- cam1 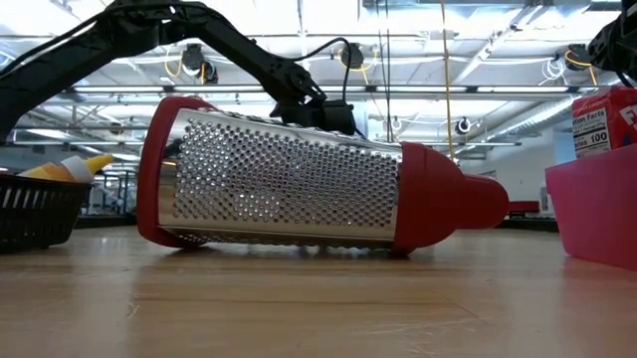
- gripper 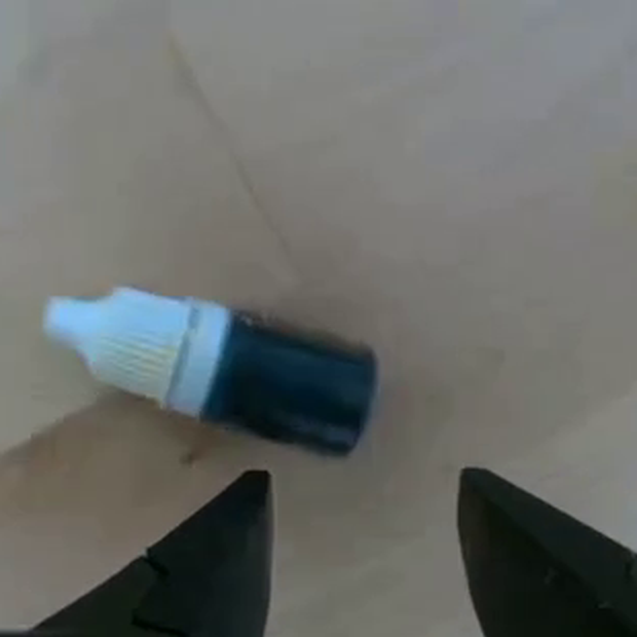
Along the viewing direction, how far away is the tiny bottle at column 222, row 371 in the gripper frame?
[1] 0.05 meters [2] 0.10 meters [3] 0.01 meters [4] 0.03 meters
2
